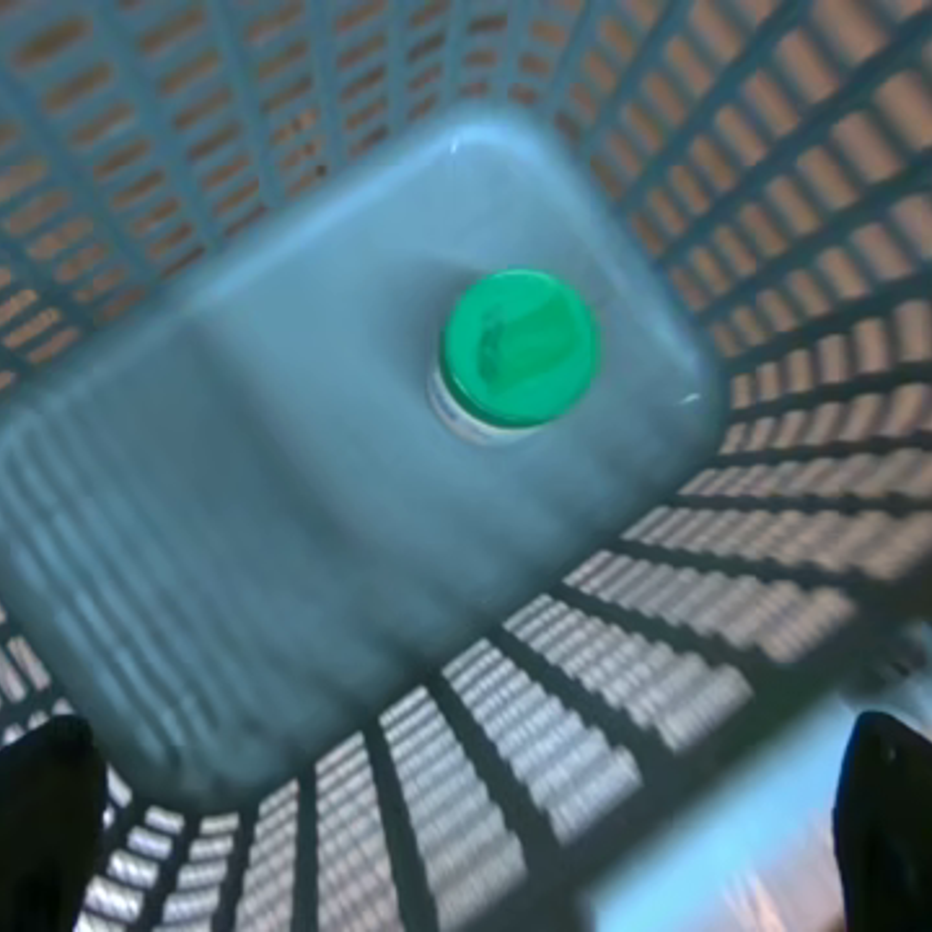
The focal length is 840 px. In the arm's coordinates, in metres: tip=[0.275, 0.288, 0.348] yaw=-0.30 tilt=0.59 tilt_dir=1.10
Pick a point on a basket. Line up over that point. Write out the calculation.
Basket: at (42, 255)
Where the gripper would land: (351, 618)
Gap right in the image ≈ -0.127 m
Gap up in the image ≈ 0.147 m
Image right, in the arm's axes = (cos(yaw), sin(yaw)) = (cos(-0.30), sin(-0.30)) = (0.955, -0.296)
Image up, in the arm's axes = (-sin(yaw), cos(yaw)) = (0.296, 0.955)
Move = gap right × image right + gap up × image up = -0.127 × (0.955, -0.296) + 0.147 × (0.296, 0.955) = (-0.078, 0.178) m
Goal = tip + move = (0.275, 0.288) + (-0.078, 0.178) = (0.197, 0.466) m
Distance to move = √((-0.078)² + 0.178²) = 0.194 m
Already lined up (within 0.02 m)? 0.194 ≥ 0.02, so no
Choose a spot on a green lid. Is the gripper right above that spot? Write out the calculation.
Green lid: at (519, 337)
Where the gripper would land: (351, 618)
Gap right in the image ≈ 0.065 m
Gap up in the image ≈ 0.121 m
Image right, in the arm's axes = (cos(yaw), sin(yaw)) = (cos(-0.30), sin(-0.30)) = (0.955, -0.296)
Image up, in the arm's axes = (-sin(yaw), cos(yaw)) = (0.296, 0.955)
Move = gap right × image right + gap up × image up = 0.065 × (0.955, -0.296) + 0.121 × (0.296, 0.955) = (0.098, 0.096) m
Goal = tip + move = (0.275, 0.288) + (0.098, 0.096) = (0.373, 0.384) m
Distance to move = √(0.098² + 0.096²) = 0.137 m
Lined up (within 0.02 m)? 0.137 ≥ 0.02, so no
